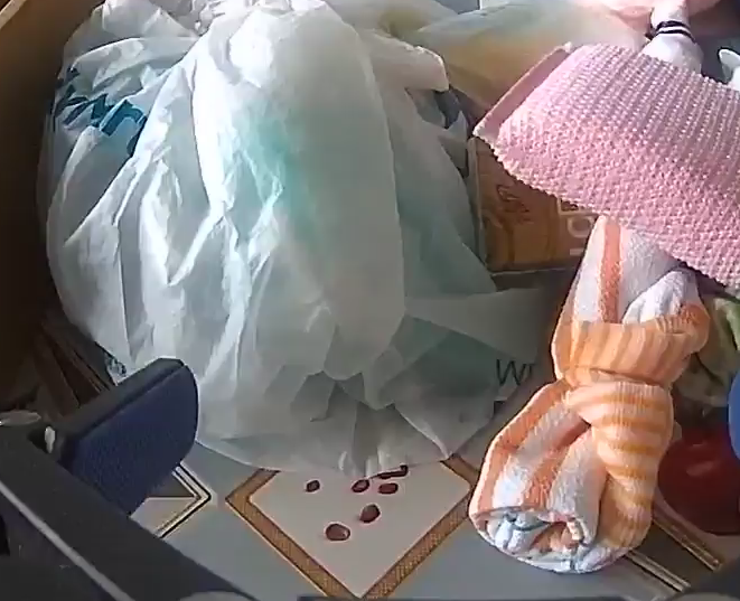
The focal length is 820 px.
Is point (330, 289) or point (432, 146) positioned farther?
point (432, 146)

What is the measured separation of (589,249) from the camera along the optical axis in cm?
28.5

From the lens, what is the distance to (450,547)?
0.268 metres

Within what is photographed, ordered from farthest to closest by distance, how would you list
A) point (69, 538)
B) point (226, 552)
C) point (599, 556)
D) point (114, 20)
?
point (114, 20), point (226, 552), point (599, 556), point (69, 538)

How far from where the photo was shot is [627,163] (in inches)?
9.56

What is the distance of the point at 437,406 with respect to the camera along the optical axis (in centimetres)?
30.0

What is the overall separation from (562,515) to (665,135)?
0.120 meters

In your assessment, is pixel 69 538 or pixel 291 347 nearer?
pixel 69 538

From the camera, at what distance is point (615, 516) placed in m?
0.234

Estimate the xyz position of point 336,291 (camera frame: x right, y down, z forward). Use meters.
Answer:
(-0.010, -0.003, 0.255)

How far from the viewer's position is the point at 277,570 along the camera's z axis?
0.886ft

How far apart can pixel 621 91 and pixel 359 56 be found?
3.74 inches

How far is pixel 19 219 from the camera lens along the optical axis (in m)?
0.336

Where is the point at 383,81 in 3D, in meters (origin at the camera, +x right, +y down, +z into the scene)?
(0.004, -0.080, 0.302)

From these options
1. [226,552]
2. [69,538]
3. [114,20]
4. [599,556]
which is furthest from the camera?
[114,20]

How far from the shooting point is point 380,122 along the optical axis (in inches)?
11.20

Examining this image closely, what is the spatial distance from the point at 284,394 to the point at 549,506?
91 millimetres

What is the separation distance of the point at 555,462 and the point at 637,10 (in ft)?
0.729

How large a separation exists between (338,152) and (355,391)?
0.269 feet

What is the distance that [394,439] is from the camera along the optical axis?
295 millimetres

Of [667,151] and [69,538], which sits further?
[667,151]

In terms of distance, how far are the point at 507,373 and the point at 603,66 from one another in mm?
117

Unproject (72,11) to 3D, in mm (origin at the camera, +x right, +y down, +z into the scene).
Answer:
(-144, -131, 366)
